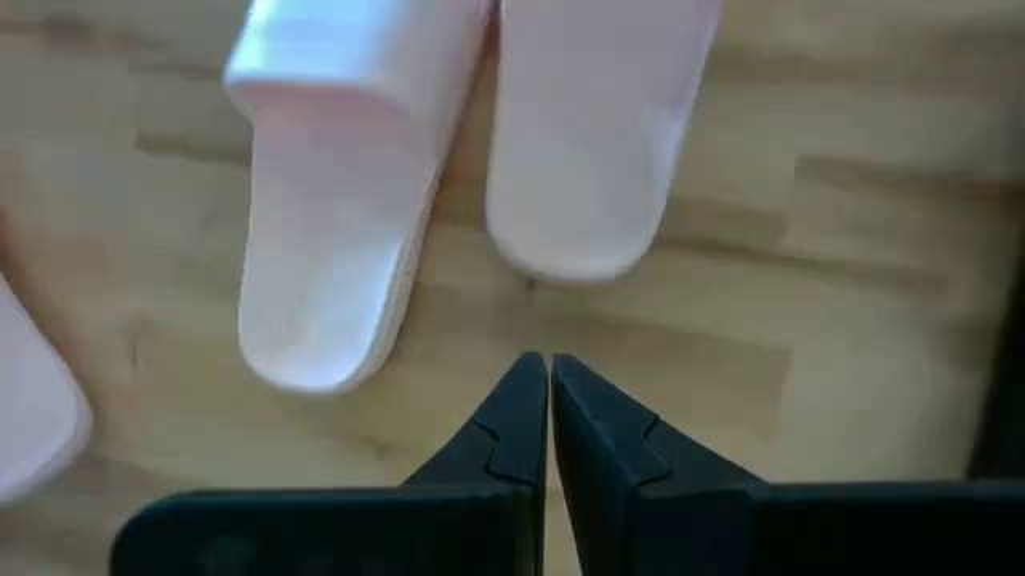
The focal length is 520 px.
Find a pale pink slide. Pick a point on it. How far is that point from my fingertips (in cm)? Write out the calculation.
Where the fingertips would meet: pixel (561, 376), depth ≈ 10.9 cm
Pale pink slide: pixel (602, 56), depth ≈ 21.7 cm
Ahead = object depth − fingertip depth = 21.7 − 10.9 = 10.8 cm
Right of the fingertips ≈ 2.8 cm
Down from the fingertips ≈ -11.5 cm
Distance = √(ahead² + right² + down²) = √(10.8² + 2.8² + (-11.5)²) = 16.0 cm
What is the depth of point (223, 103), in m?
0.275
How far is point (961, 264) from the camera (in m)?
0.227
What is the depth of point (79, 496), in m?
0.308
